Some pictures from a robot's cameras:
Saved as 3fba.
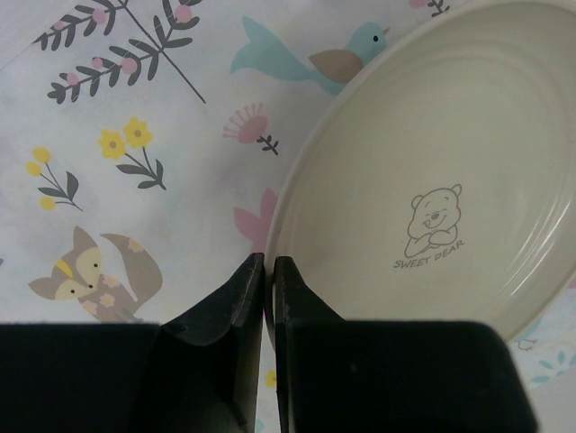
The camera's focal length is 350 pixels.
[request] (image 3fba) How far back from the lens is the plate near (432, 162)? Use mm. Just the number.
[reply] 161
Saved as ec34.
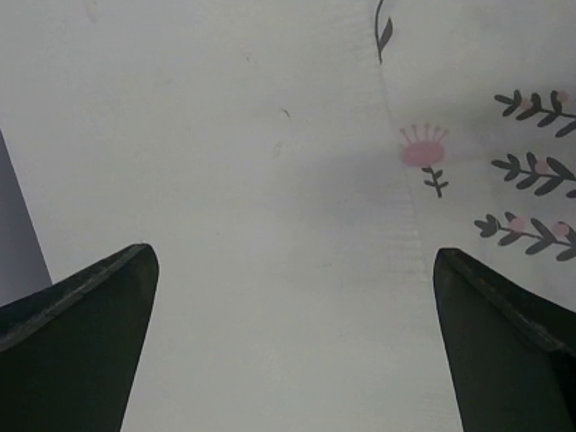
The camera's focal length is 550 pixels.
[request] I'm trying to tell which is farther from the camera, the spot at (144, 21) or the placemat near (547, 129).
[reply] spot at (144, 21)
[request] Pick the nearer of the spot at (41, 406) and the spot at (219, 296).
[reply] spot at (41, 406)
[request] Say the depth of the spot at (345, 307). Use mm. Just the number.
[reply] 245
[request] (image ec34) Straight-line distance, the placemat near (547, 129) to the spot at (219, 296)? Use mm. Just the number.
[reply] 173
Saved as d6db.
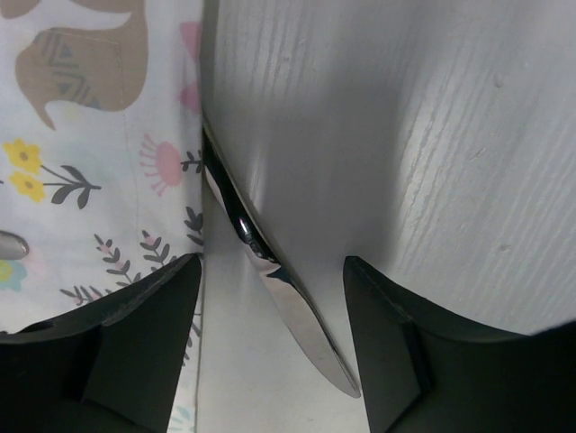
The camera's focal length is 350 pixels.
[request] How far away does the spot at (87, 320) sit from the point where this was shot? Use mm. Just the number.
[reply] 79
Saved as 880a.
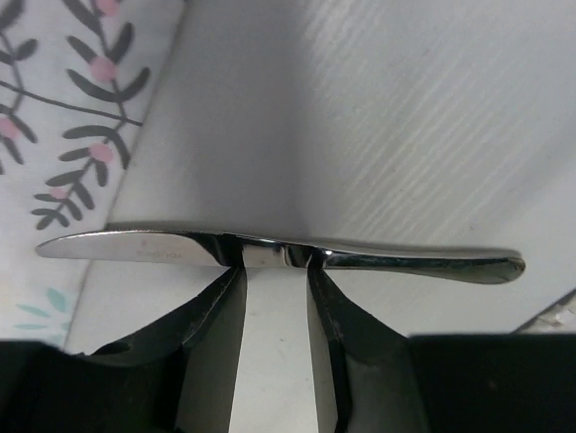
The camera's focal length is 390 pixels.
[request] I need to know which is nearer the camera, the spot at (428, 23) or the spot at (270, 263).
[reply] spot at (428, 23)
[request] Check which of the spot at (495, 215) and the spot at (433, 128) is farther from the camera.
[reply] spot at (495, 215)
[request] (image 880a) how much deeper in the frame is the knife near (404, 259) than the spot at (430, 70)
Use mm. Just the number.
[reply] 48
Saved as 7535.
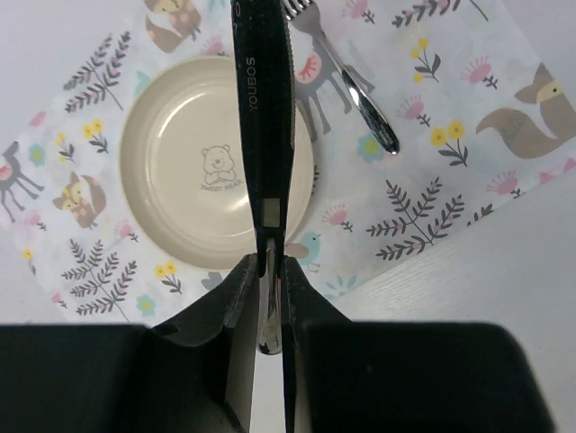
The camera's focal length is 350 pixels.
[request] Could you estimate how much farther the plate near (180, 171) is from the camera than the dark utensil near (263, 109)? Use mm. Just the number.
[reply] 258
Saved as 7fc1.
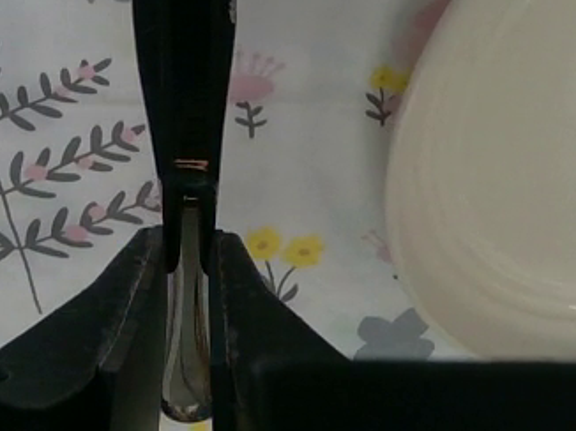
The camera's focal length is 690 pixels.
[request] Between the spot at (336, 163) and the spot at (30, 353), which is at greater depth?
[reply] spot at (336, 163)
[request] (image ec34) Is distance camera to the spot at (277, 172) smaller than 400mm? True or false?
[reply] true
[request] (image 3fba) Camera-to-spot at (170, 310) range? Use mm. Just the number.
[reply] 207
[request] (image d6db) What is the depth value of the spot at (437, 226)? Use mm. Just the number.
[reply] 136
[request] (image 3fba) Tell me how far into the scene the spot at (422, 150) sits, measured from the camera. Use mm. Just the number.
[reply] 155
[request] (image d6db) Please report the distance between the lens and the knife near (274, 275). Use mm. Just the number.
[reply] 154
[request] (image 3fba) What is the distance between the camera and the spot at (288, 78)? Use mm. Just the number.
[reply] 170
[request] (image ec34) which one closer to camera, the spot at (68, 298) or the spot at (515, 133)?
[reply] spot at (68, 298)
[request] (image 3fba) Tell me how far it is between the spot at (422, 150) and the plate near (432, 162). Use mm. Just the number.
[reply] 10
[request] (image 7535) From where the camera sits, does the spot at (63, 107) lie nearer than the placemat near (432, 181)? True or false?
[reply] false
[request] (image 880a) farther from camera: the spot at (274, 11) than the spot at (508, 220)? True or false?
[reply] false
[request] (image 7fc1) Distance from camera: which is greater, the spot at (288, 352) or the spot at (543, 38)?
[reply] spot at (543, 38)
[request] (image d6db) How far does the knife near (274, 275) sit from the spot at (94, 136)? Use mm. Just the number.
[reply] 90
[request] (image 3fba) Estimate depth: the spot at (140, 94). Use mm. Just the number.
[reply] 169
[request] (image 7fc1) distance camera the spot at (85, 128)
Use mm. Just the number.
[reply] 191
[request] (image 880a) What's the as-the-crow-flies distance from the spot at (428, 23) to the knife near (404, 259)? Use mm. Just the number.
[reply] 86
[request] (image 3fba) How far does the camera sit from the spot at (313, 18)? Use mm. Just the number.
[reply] 162
